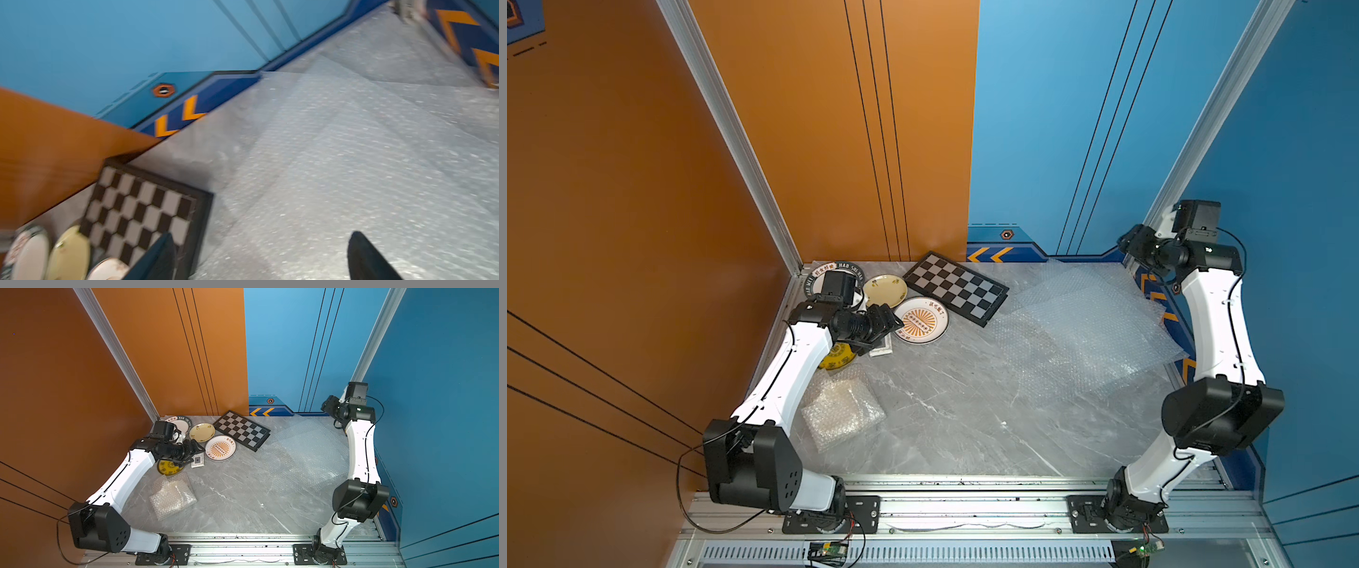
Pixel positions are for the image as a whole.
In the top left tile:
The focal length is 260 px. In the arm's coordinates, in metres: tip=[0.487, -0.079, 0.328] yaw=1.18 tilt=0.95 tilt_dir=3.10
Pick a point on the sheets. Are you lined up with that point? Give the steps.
Sheets: at (377, 174)
Spot straight below the gripper: (361, 227)
Error right in the image ≈ 0.032 m
Error up in the image ≈ 0.064 m
Image right, in the arm's axes = (cos(yaw), sin(yaw)) = (cos(1.18), sin(1.18)) = (0.381, 0.925)
Image up, in the arm's axes = (-sin(yaw), cos(yaw)) = (-0.925, 0.381)
Move = error right × image right + error up × image up = 0.032 × (0.381, 0.925) + 0.064 × (-0.925, 0.381) = (-0.047, 0.054) m
New position = tip + move = (0.487, -0.079) + (-0.047, 0.054) = (0.440, -0.025) m
Distance to move = √((-0.047)² + 0.054²) = 0.072 m
Lined up (within 0.02 m)? 0.072 ≥ 0.02, so no
